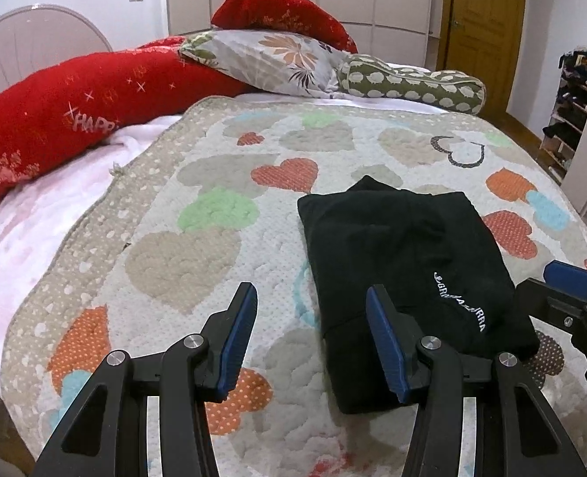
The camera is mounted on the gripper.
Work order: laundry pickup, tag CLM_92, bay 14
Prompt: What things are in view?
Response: A bed with a heart-patterned quilt, red and patterned pillows, a folded black garment, a wooden door, a shelf and black gripper fingers.

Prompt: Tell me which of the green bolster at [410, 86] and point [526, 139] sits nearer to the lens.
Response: Should be the green bolster at [410, 86].

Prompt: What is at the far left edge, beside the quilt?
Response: A red patterned pillow

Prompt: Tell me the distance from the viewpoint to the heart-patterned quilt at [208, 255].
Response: 258 millimeters.

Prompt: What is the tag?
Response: CLM_92

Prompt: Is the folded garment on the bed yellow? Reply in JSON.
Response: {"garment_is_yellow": false, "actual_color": "black"}

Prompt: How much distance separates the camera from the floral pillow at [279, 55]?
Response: It's about 571 millimeters away.

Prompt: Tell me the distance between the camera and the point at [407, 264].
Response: The camera is 192 millimeters from the point at [407, 264].

